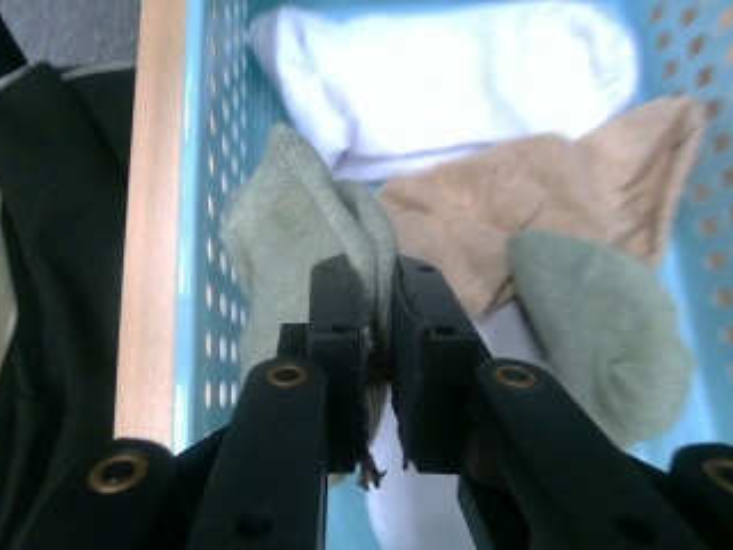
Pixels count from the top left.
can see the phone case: no
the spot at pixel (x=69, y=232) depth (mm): 242
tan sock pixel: (x=537, y=182)
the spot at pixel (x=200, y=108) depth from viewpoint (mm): 154
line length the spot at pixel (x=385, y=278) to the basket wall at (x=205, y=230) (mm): 72
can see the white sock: yes
